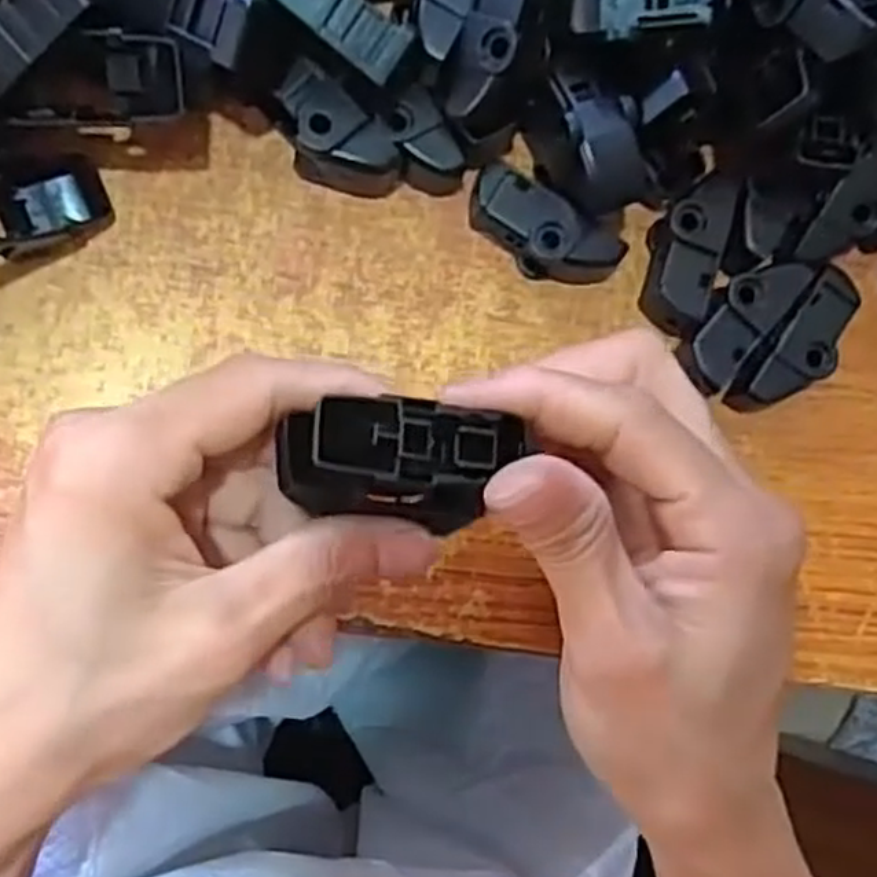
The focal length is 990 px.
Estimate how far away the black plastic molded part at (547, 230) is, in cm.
28.5
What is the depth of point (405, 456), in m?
0.21
